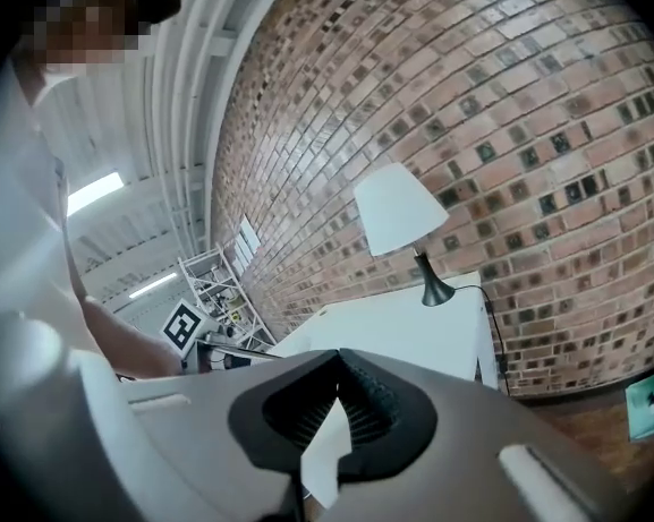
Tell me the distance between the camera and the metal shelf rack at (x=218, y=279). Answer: approximately 2344 millimetres
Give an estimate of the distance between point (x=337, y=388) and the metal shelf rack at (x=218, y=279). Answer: approximately 2785 millimetres
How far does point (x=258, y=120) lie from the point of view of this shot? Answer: approximately 785 millimetres
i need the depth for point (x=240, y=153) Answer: approximately 1040 millimetres
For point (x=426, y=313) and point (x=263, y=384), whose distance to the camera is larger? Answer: point (x=426, y=313)
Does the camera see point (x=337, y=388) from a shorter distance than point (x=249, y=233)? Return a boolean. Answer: true
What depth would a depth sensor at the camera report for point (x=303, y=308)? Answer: approximately 1282 millimetres
